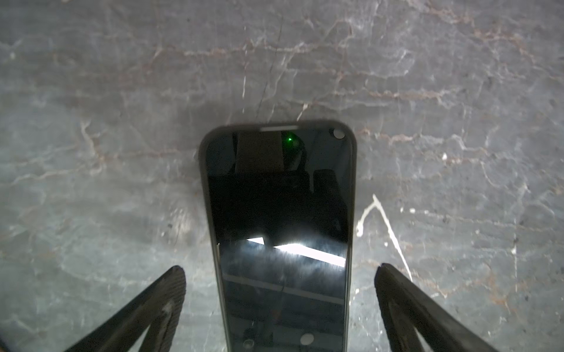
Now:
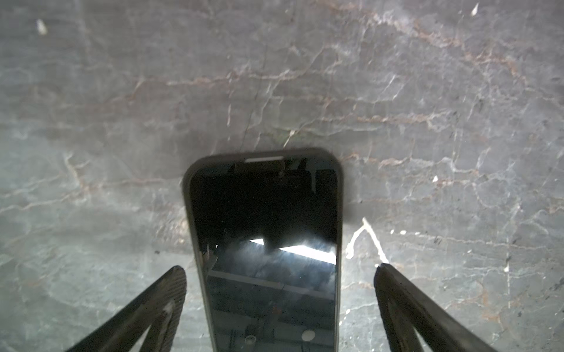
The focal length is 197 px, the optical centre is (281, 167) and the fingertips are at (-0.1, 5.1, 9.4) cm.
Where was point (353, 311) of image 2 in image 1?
[362, 291]
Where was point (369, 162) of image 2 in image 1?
[380, 138]
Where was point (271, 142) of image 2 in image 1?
[285, 115]
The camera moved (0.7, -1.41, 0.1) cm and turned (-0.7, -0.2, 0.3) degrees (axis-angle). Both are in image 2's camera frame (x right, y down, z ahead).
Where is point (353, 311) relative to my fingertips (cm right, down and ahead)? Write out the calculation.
In image 1: (362, 291)
Lens distortion: small
With the camera's turn undone = (362, 291) rotated by (0.7, 0.2, -0.3) degrees = (363, 287)
Parallax in y = 287 - 311 = -24 px
Pixels from centre = 287 - 167 = 120 px
Depth = (focal length * move down - pixels from centre * move ahead) / parallax = (197 * (-1.41) - 120 * 0.1) / (-24) = (-277.77 - 12) / (-24) = -289.77 / (-24) = 12.1 cm
Right of the camera: about 4.4 cm
Down from the camera: about 8.3 cm
From the fingertips = (right, down, depth) - fingertips = (4.4, 8.3, 12.1) - (-0.1, 5.1, 9.4) = (4.5, 3.2, 2.7) cm
Would the fingertips close on that exact spot? no
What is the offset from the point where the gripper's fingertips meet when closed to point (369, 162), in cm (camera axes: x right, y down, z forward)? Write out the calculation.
In image 1: (380, 138)
Lens distortion: small
With the camera's turn undone = (380, 138) rotated by (0.7, 0.2, -0.3) degrees = (381, 135)
Parallax in y = 135 - 162 = -27 px
Pixels from centre = 135 - 167 = -32 px
Depth = (focal length * move down - pixels from centre * move ahead) / parallax = (197 * (-1.41) - (-32) * 0.1) / (-27) = (-277.77 - (-3.2)) / (-27) = -274.57 / (-27) = 10.2 cm
Right of the camera = (x - centre x) * depth / focal length = (369 - 281) * 10.2 / 197 = 4.6 cm
Down from the camera = (y - centre y) * depth / focal length = (162 - 167) * 10.2 / 197 = -0.3 cm
From the fingertips = (right, down, depth) - fingertips = (4.6, -0.3, 10.2) - (-0.1, 5.1, 9.4) = (4.7, -5.4, 0.8) cm
Would the fingertips close on that exact spot? no
